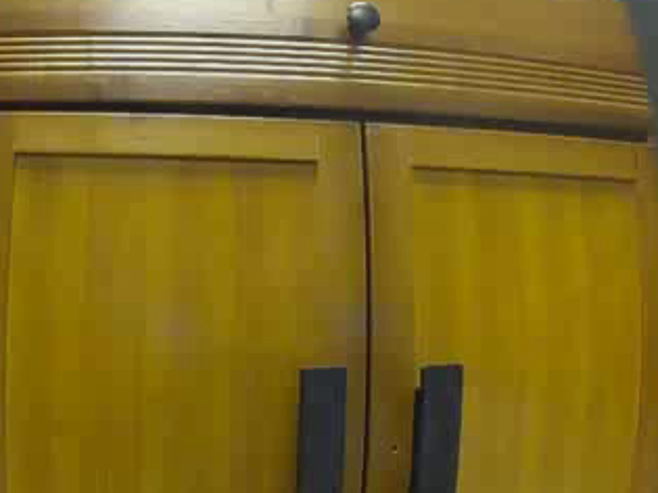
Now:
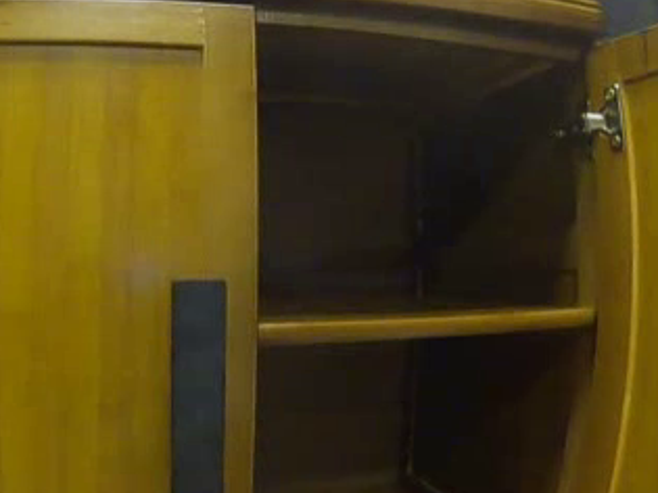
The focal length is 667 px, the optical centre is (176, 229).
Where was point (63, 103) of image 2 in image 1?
[198, 213]
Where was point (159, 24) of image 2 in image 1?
[279, 140]
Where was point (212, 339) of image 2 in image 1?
[333, 418]
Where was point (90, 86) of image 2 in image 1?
[222, 198]
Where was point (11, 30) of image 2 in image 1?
[148, 145]
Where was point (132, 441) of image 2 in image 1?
out of view
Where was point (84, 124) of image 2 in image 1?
[217, 232]
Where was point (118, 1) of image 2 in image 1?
[242, 119]
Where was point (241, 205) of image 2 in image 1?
[353, 302]
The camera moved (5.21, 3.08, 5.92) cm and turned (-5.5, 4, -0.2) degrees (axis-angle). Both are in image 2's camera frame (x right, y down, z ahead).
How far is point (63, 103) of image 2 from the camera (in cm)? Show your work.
In image 1: (198, 213)
Lens distortion: too large to triangulate
Estimated depth ≈ 39.5 cm
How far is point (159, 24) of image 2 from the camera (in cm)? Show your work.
In image 1: (279, 140)
Lens distortion: too large to triangulate
Estimated depth ≈ 40.1 cm
